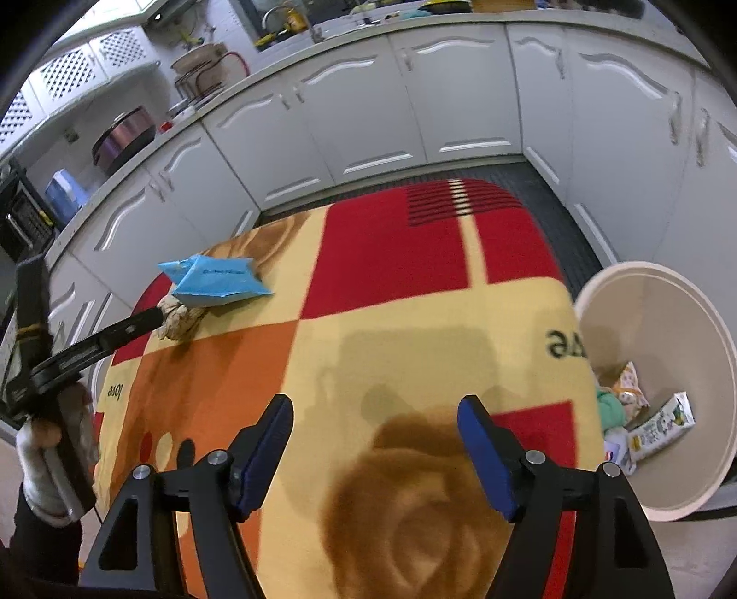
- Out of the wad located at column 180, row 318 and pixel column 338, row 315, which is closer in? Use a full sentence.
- Measured from the camera, the closer of the wad located at column 180, row 318 and pixel column 338, row 315 is pixel column 338, row 315.
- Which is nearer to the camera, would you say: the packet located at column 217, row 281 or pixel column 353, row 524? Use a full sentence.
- Of the packet located at column 217, row 281 and pixel column 353, row 524, the shallower in depth is pixel column 353, row 524.
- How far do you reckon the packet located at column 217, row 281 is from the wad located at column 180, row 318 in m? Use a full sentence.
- The vector from the packet located at column 217, row 281 to the wad located at column 180, row 318 has a length of 0.075 metres.
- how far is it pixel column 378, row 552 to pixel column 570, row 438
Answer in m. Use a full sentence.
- A string stretched from pixel column 378, row 552 to pixel column 570, row 438 would measure 0.115 metres.
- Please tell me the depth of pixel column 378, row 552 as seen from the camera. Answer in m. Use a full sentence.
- Relative to the camera, pixel column 378, row 552 sits at a depth of 0.113 metres.
